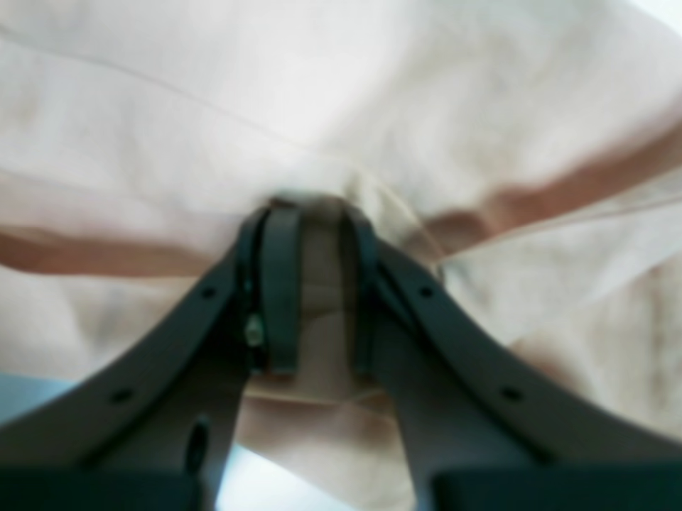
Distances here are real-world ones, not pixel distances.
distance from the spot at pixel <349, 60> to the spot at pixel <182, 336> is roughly 9 centimetres
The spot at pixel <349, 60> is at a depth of 11 centimetres.
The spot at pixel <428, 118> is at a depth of 11 centimetres.
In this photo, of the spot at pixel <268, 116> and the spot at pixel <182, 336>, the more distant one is the spot at pixel <268, 116>.
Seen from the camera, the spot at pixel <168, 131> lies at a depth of 11 centimetres.
